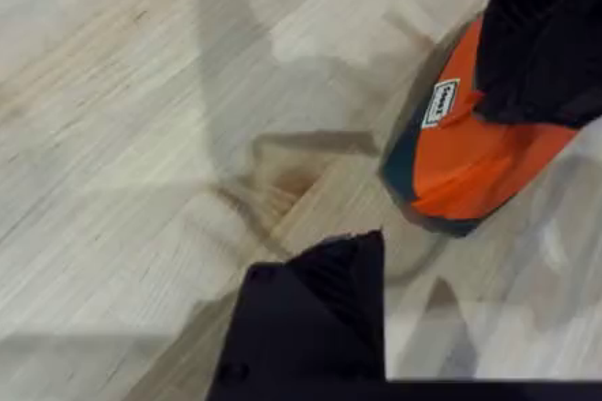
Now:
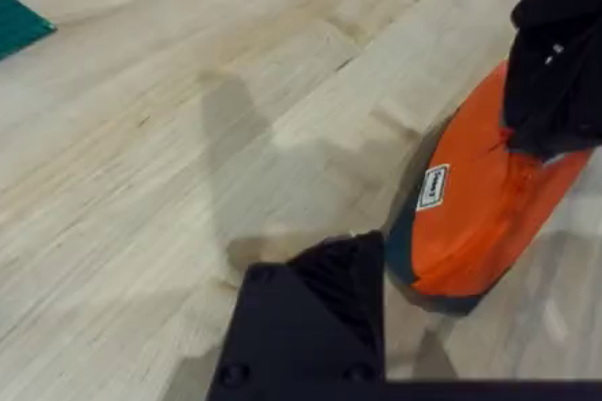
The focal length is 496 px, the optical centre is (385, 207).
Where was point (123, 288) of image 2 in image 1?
[122, 190]
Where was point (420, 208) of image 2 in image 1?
[426, 125]
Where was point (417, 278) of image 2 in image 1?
[417, 199]
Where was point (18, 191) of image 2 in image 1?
[14, 86]
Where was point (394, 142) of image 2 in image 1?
[406, 50]
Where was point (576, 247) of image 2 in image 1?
[588, 173]
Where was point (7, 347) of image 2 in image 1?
[12, 241]
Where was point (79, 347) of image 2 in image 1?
[81, 245]
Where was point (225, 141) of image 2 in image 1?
[227, 41]
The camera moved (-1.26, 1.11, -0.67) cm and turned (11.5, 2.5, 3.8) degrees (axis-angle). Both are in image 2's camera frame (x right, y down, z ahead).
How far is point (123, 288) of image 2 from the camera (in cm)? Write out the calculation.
Match in image 1: (122, 190)
Lens distortion: small
With the camera's turn undone = (122, 190) rotated by (-11.5, -2.5, -3.8) degrees = (91, 310)
Parallax in x = 91 - 123 = -32 px
Pixels from centre = 91 - 385 = -294 px
Depth = (focal length * move right - pixels from centre * move ahead) / parallax = (496 * (-1.26) - (-294) * (-0.67)) / (-32) = (-624.96 - 196.98) / (-32) = -821.94 / (-32) = 25.7 cm
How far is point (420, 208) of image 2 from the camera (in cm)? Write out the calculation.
Match in image 1: (426, 125)
Lens distortion: small
With the camera's turn undone = (426, 125) rotated by (-11.5, -2.5, -3.8) degrees = (402, 224)
Parallax in x = 402 - 420 = -18 px
Pixels from centre = 402 - 385 = 17 px
Depth = (focal length * move right - pixels from centre * move ahead) / parallax = (496 * (-1.26) - 17 * (-0.67)) / (-18) = (-624.96 - (-11.39)) / (-18) = -613.57 / (-18) = 34.1 cm
